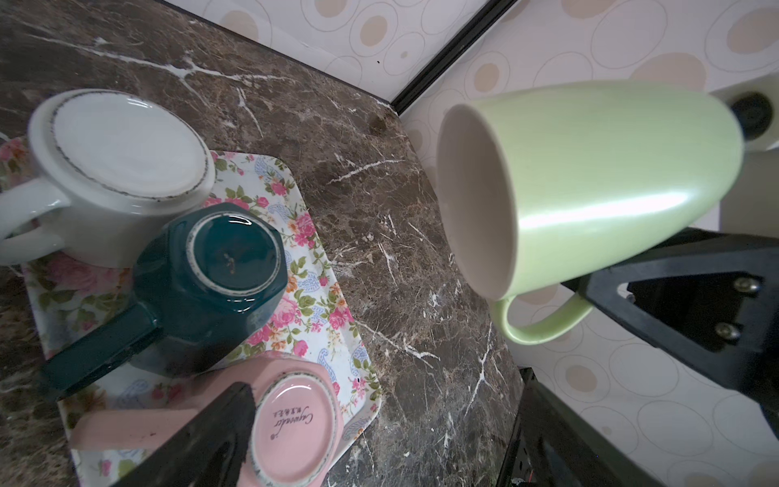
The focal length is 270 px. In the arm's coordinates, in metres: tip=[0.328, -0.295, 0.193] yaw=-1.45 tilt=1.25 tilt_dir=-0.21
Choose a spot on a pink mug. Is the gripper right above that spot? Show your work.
Pink mug: pixel (298, 421)
Spot straight below the gripper: (283, 422)
Offset right in the image ~ 0.009 m
Offset up in the image ~ 0.001 m
Image right, in the arm's axes = (cos(yaw), sin(yaw)) = (cos(-1.45), sin(-1.45)) = (0.121, -0.993)
Image up, in the arm's axes = (-sin(yaw), cos(yaw)) = (0.993, 0.121)
Move = offset right * image right + offset up * image up = 0.009 * (0.121, -0.993) + 0.001 * (0.993, 0.121) = (0.002, -0.009) m
Goal = tip + move = (0.328, -0.295) + (0.002, -0.009) = (0.330, -0.304) m
Distance to move = sqrt(0.002**2 + (-0.009)**2) = 0.009 m
Lined up (within 0.02 m)? 0.009 < 0.02, so yes
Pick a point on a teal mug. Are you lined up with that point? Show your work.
Teal mug: pixel (209, 272)
Spot straight below the gripper: (283, 422)
Offset right in the image ~ -0.054 m
Offset up in the image ~ 0.055 m
Image right, in the arm's axes = (cos(yaw), sin(yaw)) = (cos(-1.45), sin(-1.45)) = (0.121, -0.993)
Image up, in the arm's axes = (-sin(yaw), cos(yaw)) = (0.993, 0.121)
Move = offset right * image right + offset up * image up = -0.054 * (0.121, -0.993) + 0.055 * (0.993, 0.121) = (0.048, 0.060) m
Goal = tip + move = (0.328, -0.295) + (0.048, 0.060) = (0.376, -0.235) m
Distance to move = sqrt(0.048**2 + 0.060**2) = 0.077 m
Lined up (within 0.02 m)? 0.077 >= 0.02, so no
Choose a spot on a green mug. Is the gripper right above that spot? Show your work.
Green mug: pixel (580, 169)
Spot straight below the gripper: (283, 422)
Offset right in the image ~ 0.020 m
Offset up in the image ~ 0.061 m
Image right, in the arm's axes = (cos(yaw), sin(yaw)) = (cos(-1.45), sin(-1.45)) = (0.121, -0.993)
Image up, in the arm's axes = (-sin(yaw), cos(yaw)) = (0.993, 0.121)
Move = offset right * image right + offset up * image up = 0.020 * (0.121, -0.993) + 0.061 * (0.993, 0.121) = (0.063, -0.012) m
Goal = tip + move = (0.328, -0.295) + (0.063, -0.012) = (0.391, -0.307) m
Distance to move = sqrt(0.063**2 + (-0.012)**2) = 0.064 m
Lined up (within 0.02 m)? 0.064 >= 0.02, so no
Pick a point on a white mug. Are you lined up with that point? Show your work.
White mug: pixel (123, 163)
Spot straight below the gripper: (283, 422)
Offset right in the image ~ -0.109 m
Offset up in the image ~ 0.112 m
Image right, in the arm's axes = (cos(yaw), sin(yaw)) = (cos(-1.45), sin(-1.45)) = (0.121, -0.993)
Image up, in the arm's axes = (-sin(yaw), cos(yaw)) = (0.993, 0.121)
Move = offset right * image right + offset up * image up = -0.109 * (0.121, -0.993) + 0.112 * (0.993, 0.121) = (0.098, 0.122) m
Goal = tip + move = (0.328, -0.295) + (0.098, 0.122) = (0.426, -0.173) m
Distance to move = sqrt(0.098**2 + 0.122**2) = 0.156 m
Lined up (within 0.02 m)? 0.156 >= 0.02, so no
